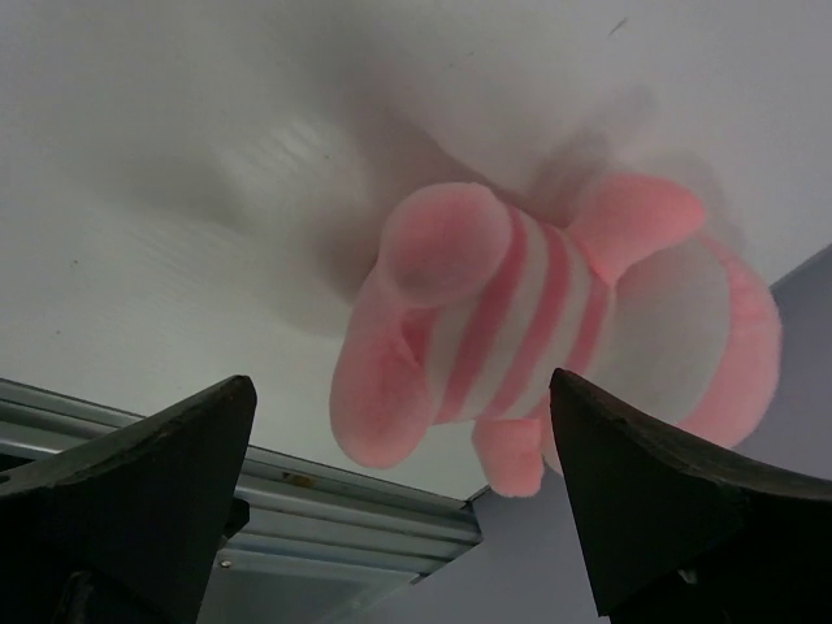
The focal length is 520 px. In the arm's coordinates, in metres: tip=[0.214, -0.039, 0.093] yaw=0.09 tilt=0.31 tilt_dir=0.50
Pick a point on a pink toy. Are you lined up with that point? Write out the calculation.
Pink toy: at (484, 298)
Where the gripper would land: (381, 326)
Offset right in the image ≈ 0.032 m
Offset up in the image ≈ 0.010 m
Image right, in the arm's axes = (cos(yaw), sin(yaw)) = (cos(0.09), sin(0.09)) = (0.996, 0.090)
Image up, in the arm's axes = (-sin(yaw), cos(yaw)) = (-0.090, 0.996)
Move = offset right × image right + offset up × image up = 0.032 × (0.996, 0.090) + 0.010 × (-0.090, 0.996) = (0.031, 0.013) m
New position = tip + move = (0.214, -0.039) + (0.031, 0.013) = (0.245, -0.026) m
Length of the move = √(0.031² + 0.013²) = 0.034 m
Lined up (within 0.02 m)? 0.034 ≥ 0.02, so no
